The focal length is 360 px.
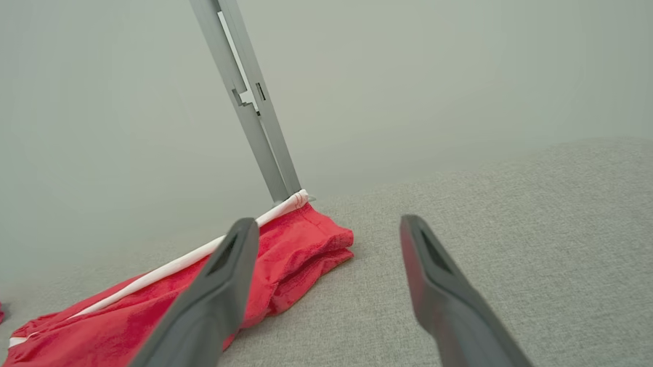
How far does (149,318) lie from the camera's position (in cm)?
27.3

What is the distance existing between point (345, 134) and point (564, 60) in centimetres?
42.4

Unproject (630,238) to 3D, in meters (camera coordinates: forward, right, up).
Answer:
(0.275, 0.235, -0.043)

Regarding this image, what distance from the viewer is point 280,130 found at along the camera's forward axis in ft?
2.451

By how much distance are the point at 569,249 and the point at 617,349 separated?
0.301ft

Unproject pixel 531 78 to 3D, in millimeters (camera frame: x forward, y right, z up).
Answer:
(686, 384, 196)

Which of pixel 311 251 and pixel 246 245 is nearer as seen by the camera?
pixel 246 245

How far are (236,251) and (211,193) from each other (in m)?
0.769

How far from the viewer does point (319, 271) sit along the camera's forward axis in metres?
0.316

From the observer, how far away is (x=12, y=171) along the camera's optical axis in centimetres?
81.3

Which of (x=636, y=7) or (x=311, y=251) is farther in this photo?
(x=636, y=7)

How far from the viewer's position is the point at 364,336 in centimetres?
25.5

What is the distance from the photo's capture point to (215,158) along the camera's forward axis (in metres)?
0.785

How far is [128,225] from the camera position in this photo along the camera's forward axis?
866 mm

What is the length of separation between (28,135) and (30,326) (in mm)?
662

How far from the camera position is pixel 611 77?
0.680 m

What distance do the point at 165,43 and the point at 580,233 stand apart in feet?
2.364

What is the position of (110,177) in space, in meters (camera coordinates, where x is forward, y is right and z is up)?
(0.811, -0.498, 0.014)

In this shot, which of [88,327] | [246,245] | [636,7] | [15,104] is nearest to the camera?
[246,245]

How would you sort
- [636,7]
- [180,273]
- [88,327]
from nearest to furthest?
[88,327], [180,273], [636,7]

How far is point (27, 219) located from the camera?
86.8 centimetres

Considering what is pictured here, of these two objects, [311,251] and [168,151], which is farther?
[168,151]

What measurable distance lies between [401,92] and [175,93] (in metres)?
0.453
